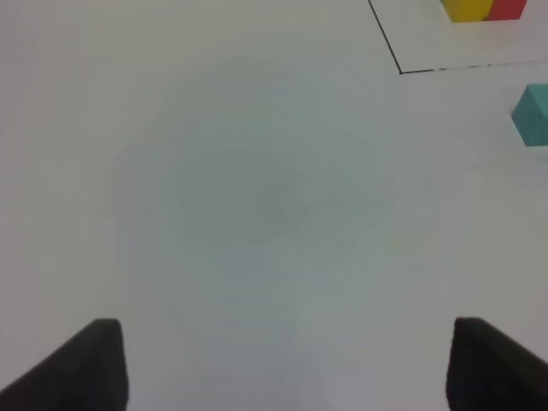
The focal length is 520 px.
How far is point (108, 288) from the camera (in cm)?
37.2
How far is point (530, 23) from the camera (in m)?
0.59
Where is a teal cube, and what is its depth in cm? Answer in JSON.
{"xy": [533, 114], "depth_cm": 46.2}
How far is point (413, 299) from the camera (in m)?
0.38
